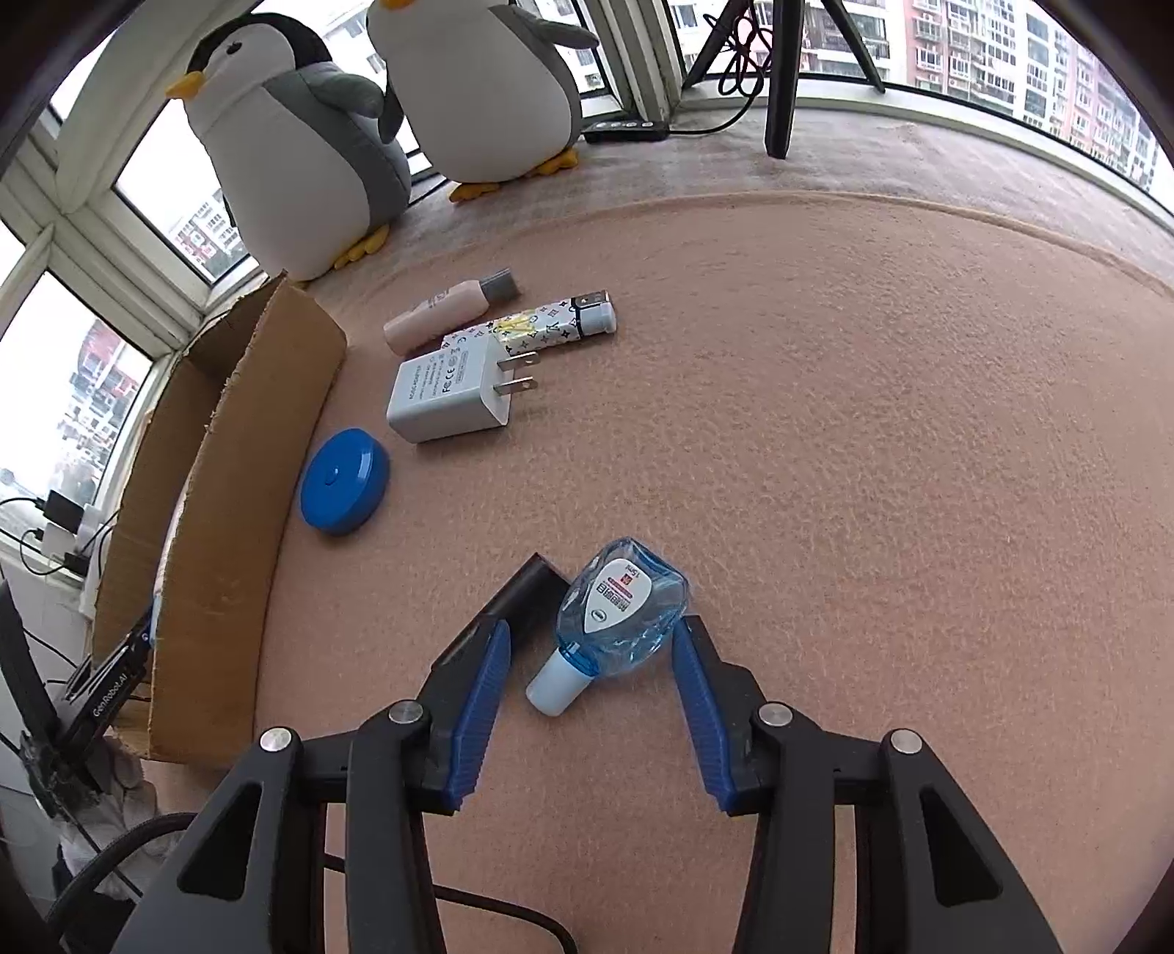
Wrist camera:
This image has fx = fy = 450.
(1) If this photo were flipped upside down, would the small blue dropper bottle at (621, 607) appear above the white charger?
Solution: yes
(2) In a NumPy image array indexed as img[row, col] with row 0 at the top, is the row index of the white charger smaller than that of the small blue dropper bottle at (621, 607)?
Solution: yes
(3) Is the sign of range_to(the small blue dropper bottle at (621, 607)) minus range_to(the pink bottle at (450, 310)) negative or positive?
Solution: negative
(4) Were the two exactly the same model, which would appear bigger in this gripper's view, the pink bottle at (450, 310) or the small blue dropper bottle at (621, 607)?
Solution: the small blue dropper bottle
